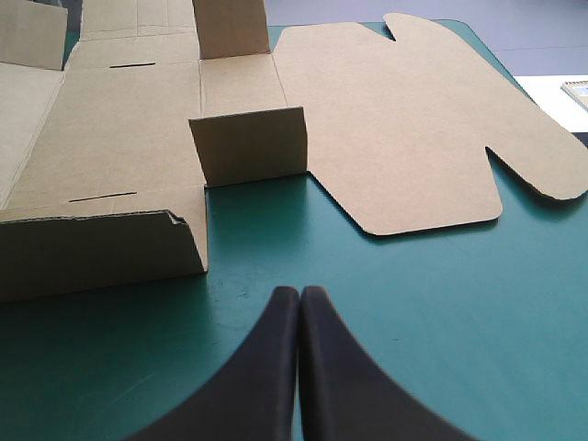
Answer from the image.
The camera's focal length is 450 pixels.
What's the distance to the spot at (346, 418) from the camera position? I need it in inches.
2.5 in.
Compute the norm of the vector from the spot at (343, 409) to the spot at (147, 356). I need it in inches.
10.2 in.
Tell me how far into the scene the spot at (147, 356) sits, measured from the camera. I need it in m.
0.296 m.
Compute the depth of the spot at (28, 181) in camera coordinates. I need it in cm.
42.2 cm.
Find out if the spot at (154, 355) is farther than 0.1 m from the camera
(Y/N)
Y.
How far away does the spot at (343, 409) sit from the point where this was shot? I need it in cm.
6.7 cm.
